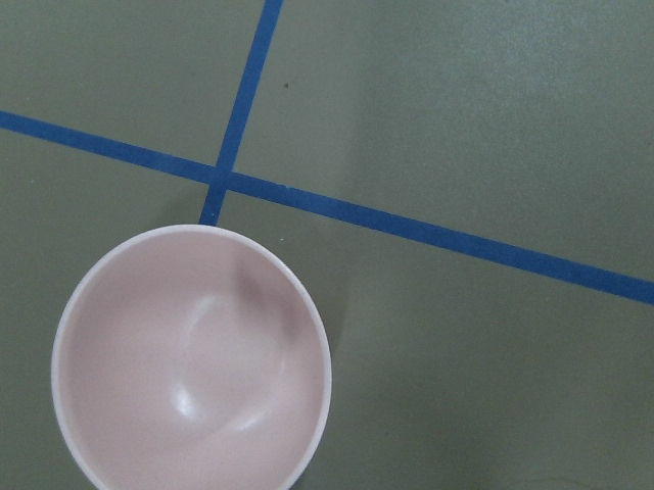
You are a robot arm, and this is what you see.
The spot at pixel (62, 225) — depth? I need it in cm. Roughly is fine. 27 cm.
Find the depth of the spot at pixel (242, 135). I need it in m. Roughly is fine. 0.26 m.
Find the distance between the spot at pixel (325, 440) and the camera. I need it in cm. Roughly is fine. 24 cm.
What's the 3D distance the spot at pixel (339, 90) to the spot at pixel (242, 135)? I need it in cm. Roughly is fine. 6 cm.
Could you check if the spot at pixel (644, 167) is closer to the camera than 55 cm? Yes.
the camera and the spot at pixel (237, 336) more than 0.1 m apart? Yes.
